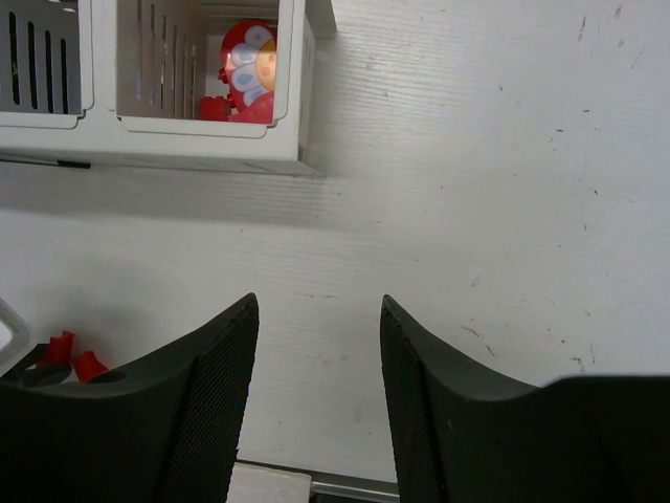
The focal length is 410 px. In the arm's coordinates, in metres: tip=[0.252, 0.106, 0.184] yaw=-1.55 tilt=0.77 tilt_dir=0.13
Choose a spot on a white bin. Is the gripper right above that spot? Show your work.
White bin: pixel (154, 49)
Spot straight below the gripper: (350, 251)
Gap right in the image: about -0.098 m
Gap up in the image: about 0.116 m
Image right, in the arm's axes = (cos(yaw), sin(yaw)) = (cos(-1.55), sin(-1.55)) = (0.021, -1.000)
Image up, in the arm's axes = (-sin(yaw), cos(yaw)) = (1.000, 0.021)
Move = gap right * image right + gap up * image up = -0.098 * (0.021, -1.000) + 0.116 * (1.000, 0.021) = (0.114, 0.100) m
New position = tip + move = (0.252, 0.106) + (0.114, 0.100) = (0.366, 0.206) m
Length of the move = sqrt(0.114^2 + 0.100^2) = 0.152 m
Lined up (within 0.02 m)? 0.152 >= 0.02, so no
